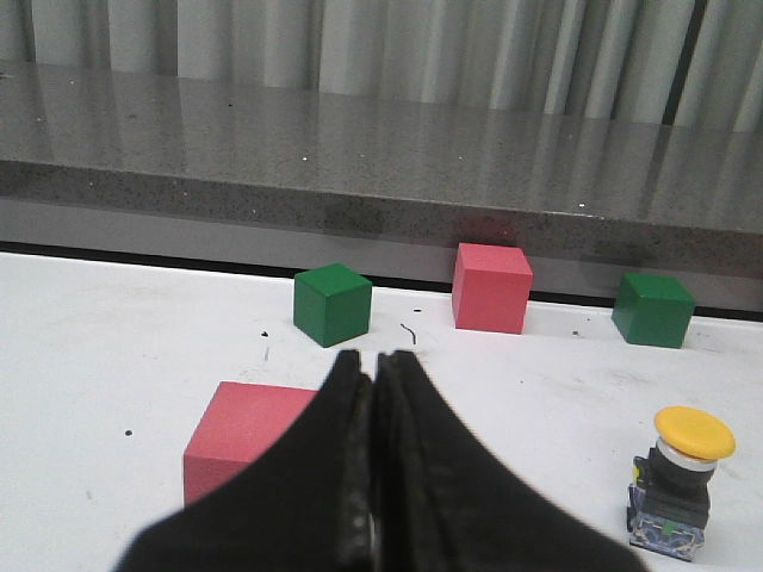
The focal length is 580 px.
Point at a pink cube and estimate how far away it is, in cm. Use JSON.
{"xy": [494, 274], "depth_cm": 50.4}
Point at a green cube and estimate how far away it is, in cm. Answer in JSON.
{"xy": [332, 294], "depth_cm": 46.3}
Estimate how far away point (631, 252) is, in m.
0.565
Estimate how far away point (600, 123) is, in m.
1.089
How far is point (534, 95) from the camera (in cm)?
116.4
